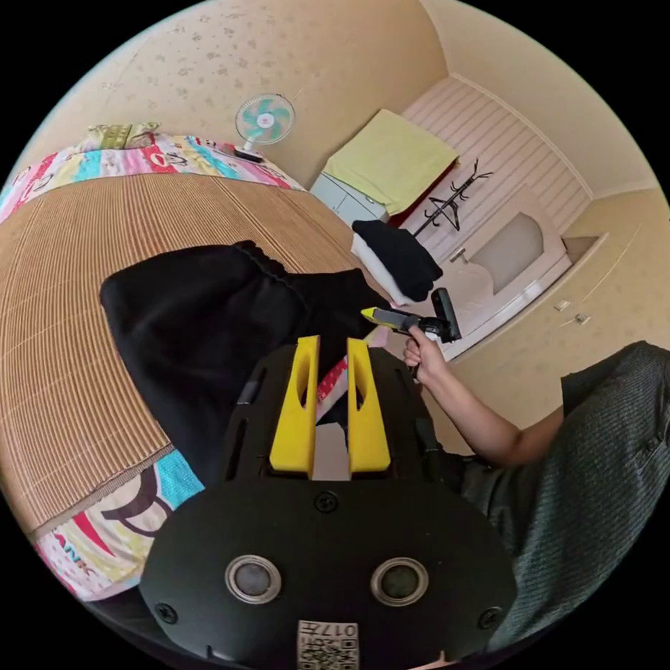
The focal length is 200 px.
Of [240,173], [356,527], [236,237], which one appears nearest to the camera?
[356,527]

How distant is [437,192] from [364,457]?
10.055ft

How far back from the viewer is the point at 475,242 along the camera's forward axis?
2.077 metres

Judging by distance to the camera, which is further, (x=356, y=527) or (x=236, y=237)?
(x=236, y=237)

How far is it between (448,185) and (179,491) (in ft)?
10.671

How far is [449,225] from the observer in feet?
7.210

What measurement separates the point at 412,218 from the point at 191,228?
107.74 inches

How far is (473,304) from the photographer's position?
235.8cm

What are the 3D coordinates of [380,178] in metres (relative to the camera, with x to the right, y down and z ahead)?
(0.537, -1.891, 2.013)

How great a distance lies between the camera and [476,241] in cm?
207.0

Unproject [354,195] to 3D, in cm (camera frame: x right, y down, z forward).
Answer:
(24.2, -173.1, 218.7)

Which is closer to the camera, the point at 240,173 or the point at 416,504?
the point at 416,504

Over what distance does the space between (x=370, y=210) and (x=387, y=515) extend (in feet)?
8.755

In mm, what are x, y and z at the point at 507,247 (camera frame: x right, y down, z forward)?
(2146, -1126, 1865)

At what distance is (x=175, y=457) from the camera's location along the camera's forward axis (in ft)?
0.677

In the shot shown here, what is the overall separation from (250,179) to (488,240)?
8.691ft

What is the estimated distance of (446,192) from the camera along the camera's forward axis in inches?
79.23

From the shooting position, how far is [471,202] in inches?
75.53

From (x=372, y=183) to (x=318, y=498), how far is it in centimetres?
278.1

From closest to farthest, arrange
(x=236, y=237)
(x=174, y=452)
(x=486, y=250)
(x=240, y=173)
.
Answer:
1. (x=174, y=452)
2. (x=236, y=237)
3. (x=240, y=173)
4. (x=486, y=250)

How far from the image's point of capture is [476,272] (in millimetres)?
2196

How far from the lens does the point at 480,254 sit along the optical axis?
2097mm

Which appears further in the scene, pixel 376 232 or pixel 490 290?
pixel 490 290
